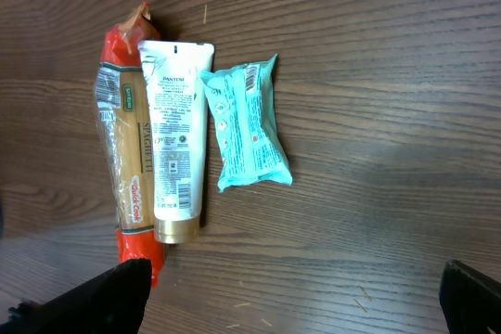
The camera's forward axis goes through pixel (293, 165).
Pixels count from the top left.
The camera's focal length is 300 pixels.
Q1. Locate the label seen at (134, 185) in 3D relative to the camera. Output x, y, z in centimetres, where the axes are x right, y down, z forward.
A1. -17.1, 2.1, 32.2

Q2. What are the camera-frame x, y, z coordinates of the black barcode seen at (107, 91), in centimetres? The axes are x right, y down, z forward.
A2. -19.3, -7.7, 30.9

